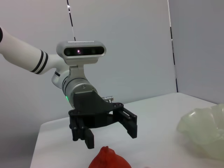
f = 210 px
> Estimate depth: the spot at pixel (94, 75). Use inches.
34.2 in
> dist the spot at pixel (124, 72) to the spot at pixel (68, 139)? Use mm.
383 mm
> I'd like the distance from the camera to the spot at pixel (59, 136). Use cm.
66.5 cm
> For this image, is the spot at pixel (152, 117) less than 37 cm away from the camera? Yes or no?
no
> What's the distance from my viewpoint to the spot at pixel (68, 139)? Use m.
0.627 m
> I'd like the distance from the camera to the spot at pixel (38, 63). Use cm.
50.4 cm
